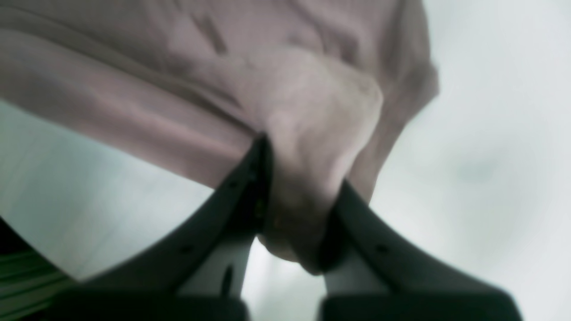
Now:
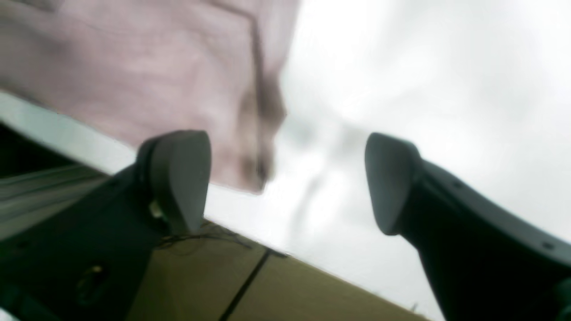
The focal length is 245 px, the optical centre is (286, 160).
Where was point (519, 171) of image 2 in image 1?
out of view
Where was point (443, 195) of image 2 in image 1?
on the gripper
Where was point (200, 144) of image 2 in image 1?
on the gripper
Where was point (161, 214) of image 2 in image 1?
on the gripper
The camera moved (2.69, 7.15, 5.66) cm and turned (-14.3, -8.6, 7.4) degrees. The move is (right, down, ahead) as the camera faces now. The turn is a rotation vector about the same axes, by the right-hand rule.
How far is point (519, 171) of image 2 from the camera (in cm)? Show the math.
Match in image 1: out of view, so can't triangulate
Estimated depth ≈ 14.9 cm
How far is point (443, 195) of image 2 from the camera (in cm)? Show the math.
Match in image 1: it moves with the camera, so can't triangulate
Estimated depth ≈ 6.3 cm
